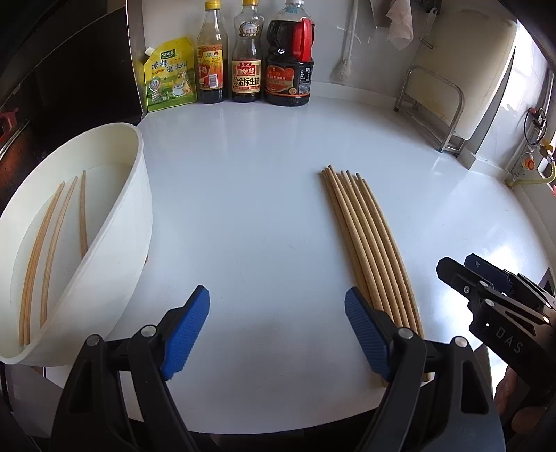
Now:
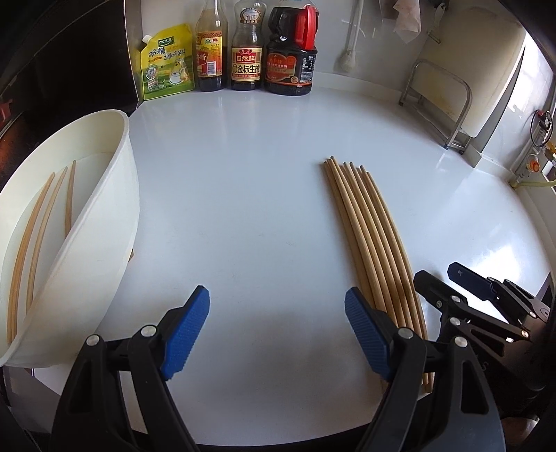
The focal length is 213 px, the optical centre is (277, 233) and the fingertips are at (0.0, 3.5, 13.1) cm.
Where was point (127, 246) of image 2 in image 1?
[143, 250]
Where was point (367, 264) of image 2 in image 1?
[364, 267]
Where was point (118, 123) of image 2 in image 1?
[130, 137]
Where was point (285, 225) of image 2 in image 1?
[287, 231]
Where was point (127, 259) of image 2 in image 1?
[143, 263]
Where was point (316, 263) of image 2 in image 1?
[316, 267]
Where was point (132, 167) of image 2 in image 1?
[146, 178]
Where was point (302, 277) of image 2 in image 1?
[303, 279]
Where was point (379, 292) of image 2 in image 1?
[377, 293]
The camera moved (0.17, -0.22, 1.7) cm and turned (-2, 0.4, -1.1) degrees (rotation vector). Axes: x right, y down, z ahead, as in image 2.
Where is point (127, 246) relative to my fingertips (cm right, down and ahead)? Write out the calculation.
In image 1: (143, 250)
Lens distortion: too large to triangulate
Estimated depth: about 13.2 cm
Right of the camera: about -11.4 cm
Down from the camera: about 1.0 cm
From the fingertips = (right, down, depth) - fingertips = (-11.4, 1.0, 13.2) - (0.0, 3.5, 13.1) = (-11.4, -2.5, 0.1) cm
If I closed now, would that point be between the fingertips? no
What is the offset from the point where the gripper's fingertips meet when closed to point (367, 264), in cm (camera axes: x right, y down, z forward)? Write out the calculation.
In image 1: (364, 267)
Lens distortion: small
With the camera's turn undone = (364, 267) rotated by (2, -0.4, 1.1) degrees = (361, 261)
Disparity in x = 361 - 367 = -6 px, too small to triangulate
Estimated depth: about 15.8 cm
Right of the camera: about 7.2 cm
Down from the camera: about 2.5 cm
From the fingertips = (right, down, depth) - fingertips = (7.2, 2.5, 15.8) - (0.0, 3.5, 13.1) = (7.2, -1.0, 2.7) cm
If I closed now, would that point be between the fingertips? no
